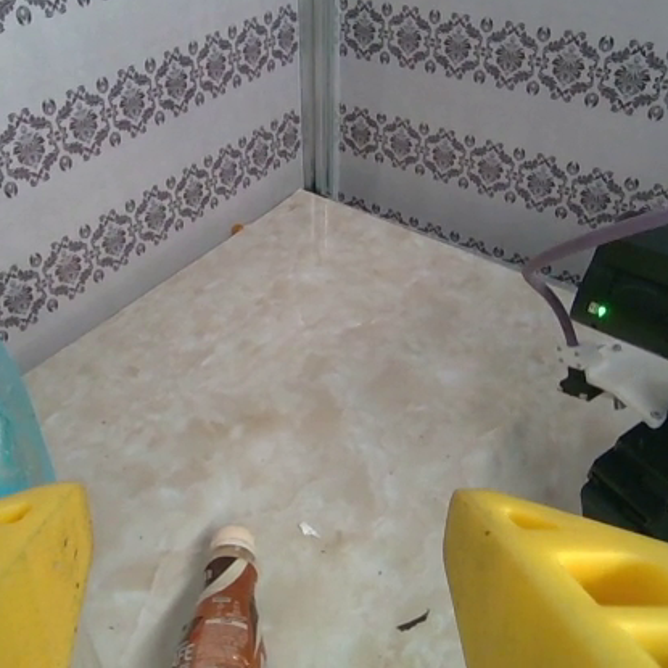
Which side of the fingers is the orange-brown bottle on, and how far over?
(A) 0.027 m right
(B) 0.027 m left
(B) 0.027 m left
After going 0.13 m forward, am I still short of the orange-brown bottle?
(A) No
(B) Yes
(B) Yes
